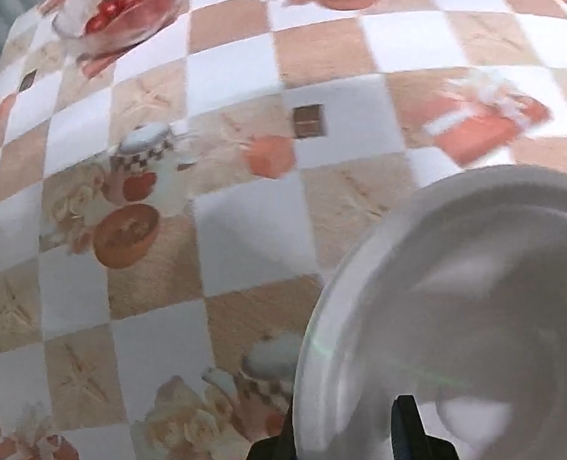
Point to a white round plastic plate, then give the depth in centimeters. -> column 495, row 335, 13.5 centimetres
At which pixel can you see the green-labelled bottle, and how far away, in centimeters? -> I can't find the green-labelled bottle in this picture.
